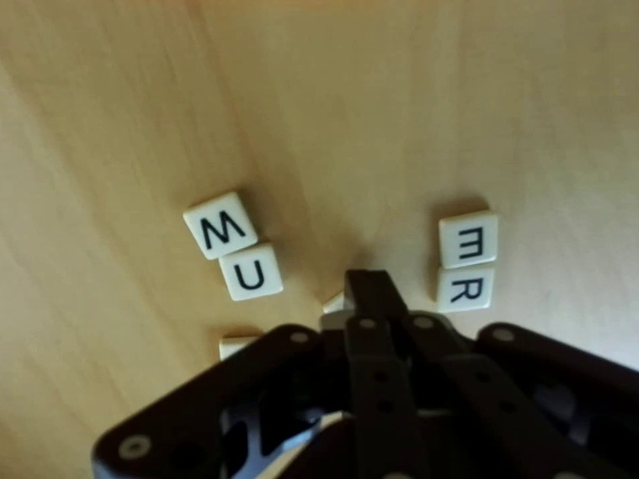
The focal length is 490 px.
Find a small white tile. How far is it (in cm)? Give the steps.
Position in the image: (217, 221)
Edges: (195, 239), (246, 214)
Apparent size = √((246 - 195)² + (239 - 214)²) = 57 px
Physical size ≈ 1.8 cm
Distance = focal length · physical size / apparent size = 490 · 1.8 / 57 = 15.5 cm
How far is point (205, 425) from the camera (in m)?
0.091
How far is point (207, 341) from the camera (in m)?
0.183
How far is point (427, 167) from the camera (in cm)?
15.4
